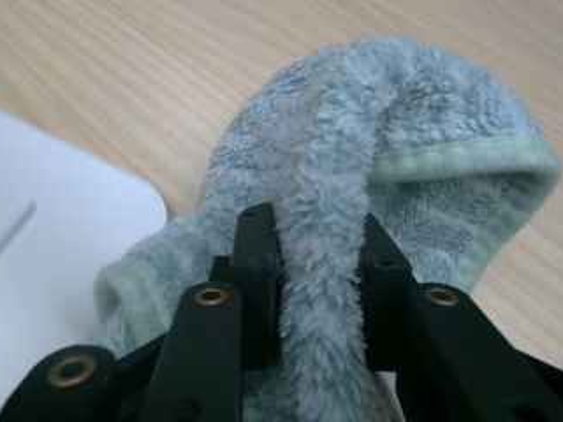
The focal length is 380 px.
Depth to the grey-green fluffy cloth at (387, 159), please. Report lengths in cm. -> Its depth is about 8.9cm.
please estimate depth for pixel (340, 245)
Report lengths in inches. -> I'd estimate 2.8in.
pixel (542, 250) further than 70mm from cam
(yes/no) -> yes
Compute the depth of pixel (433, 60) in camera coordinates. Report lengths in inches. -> 3.2in from the camera.
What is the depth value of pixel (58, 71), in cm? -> It's about 15.2cm away.
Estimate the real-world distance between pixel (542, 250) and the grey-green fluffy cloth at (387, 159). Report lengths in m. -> Roughly 0.113m.
